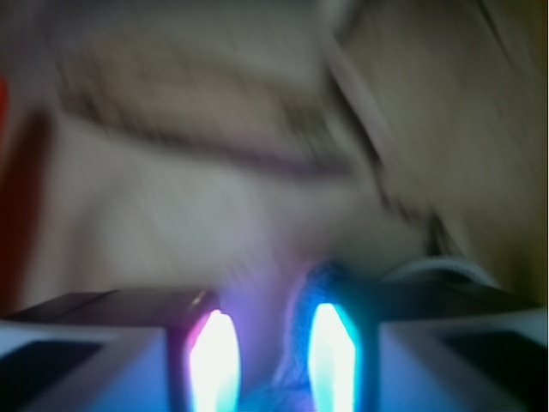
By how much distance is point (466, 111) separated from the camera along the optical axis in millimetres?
78

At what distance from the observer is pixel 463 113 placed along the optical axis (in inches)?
3.08
